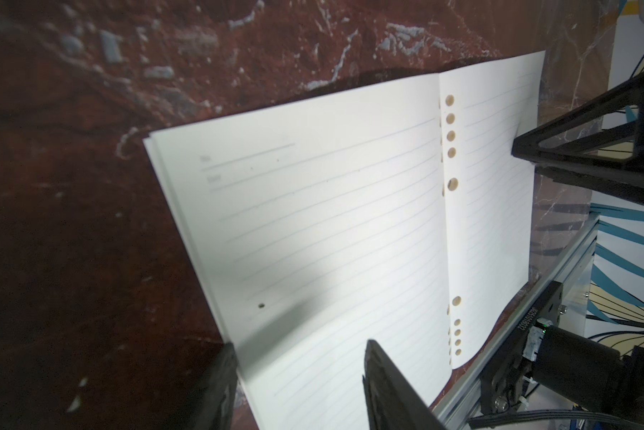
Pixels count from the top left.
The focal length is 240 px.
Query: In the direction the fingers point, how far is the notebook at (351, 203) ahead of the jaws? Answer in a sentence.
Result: Only counting the approach direction, the notebook at (351, 203) is forward of the fingertip plane by 0.043 m.
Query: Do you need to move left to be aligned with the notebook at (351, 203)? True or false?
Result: False
